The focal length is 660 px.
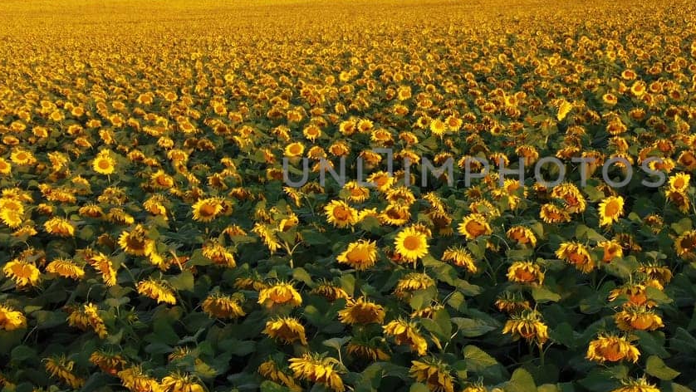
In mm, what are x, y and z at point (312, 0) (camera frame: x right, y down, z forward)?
(-3195, -18989, 64988)

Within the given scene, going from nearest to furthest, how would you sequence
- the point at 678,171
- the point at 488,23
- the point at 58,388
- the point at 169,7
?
the point at 58,388 < the point at 678,171 < the point at 488,23 < the point at 169,7

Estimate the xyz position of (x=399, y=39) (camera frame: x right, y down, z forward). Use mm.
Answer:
(1729, -5120, 21450)

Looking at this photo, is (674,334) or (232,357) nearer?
(674,334)

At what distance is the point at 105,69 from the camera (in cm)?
1801

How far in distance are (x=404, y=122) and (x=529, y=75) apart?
3.56 m

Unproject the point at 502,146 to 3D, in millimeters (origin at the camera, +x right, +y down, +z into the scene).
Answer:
(1830, -585, 7638)

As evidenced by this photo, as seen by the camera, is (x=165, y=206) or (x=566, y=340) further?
(x=165, y=206)

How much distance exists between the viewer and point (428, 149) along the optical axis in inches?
304

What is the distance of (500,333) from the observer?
378 cm

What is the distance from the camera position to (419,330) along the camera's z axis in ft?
11.3

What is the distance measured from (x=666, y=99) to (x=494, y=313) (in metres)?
5.37

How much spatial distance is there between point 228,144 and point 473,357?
745 centimetres

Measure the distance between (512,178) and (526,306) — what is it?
319 centimetres

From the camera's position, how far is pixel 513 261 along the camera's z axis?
463 cm

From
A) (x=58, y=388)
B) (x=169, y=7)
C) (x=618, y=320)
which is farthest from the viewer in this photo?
(x=169, y=7)

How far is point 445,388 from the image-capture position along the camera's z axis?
9.74 feet

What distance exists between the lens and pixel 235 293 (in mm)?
4233

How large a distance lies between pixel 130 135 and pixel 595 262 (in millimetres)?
7950

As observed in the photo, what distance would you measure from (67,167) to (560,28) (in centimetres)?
1624

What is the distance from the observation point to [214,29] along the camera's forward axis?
33.1 m

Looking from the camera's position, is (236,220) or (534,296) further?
(236,220)

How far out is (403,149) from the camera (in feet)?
26.3
